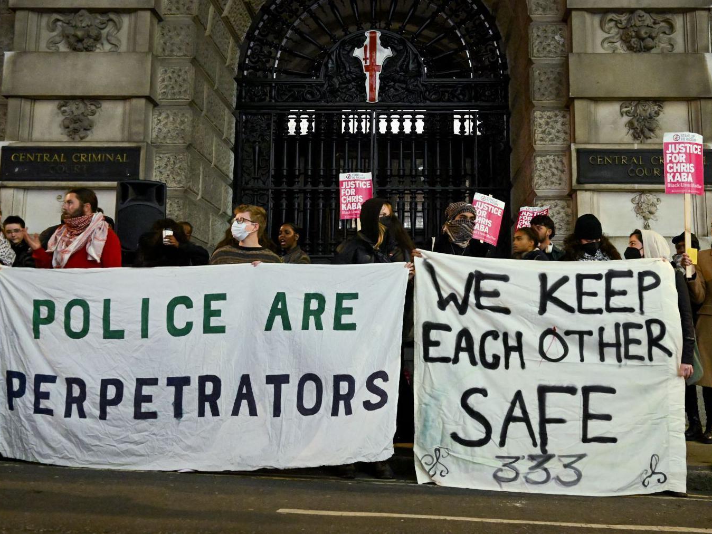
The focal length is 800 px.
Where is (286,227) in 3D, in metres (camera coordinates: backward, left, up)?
(-8.33, 0.73, 0.41)

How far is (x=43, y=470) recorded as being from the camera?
5647 millimetres

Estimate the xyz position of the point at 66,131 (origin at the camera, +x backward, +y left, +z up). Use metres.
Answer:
(-9.54, 3.46, 1.62)

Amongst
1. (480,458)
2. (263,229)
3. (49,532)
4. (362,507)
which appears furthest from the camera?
(263,229)

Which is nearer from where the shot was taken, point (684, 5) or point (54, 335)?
point (54, 335)

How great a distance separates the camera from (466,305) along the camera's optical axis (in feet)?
19.0

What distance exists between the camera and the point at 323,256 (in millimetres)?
10650

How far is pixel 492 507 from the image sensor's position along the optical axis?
475 centimetres

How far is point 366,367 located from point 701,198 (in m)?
5.40

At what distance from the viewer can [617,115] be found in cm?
935

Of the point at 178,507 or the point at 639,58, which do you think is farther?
the point at 639,58

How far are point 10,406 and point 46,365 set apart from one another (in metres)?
0.41

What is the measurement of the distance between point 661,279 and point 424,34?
12.3m

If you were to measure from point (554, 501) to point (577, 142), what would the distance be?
5.28 metres

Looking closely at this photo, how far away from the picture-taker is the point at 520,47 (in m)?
10.4

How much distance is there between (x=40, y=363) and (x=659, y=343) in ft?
14.9

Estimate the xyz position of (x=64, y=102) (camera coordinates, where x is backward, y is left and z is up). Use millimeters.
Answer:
(-9581, 3490, 1970)

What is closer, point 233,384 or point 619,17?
point 233,384

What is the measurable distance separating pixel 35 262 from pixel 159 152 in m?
2.68

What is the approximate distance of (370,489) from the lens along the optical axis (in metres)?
5.23

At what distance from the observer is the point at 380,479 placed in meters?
5.73

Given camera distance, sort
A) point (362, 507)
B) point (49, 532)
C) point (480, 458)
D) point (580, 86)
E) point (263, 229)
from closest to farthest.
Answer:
point (49, 532)
point (362, 507)
point (480, 458)
point (263, 229)
point (580, 86)

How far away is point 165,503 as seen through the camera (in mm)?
4546
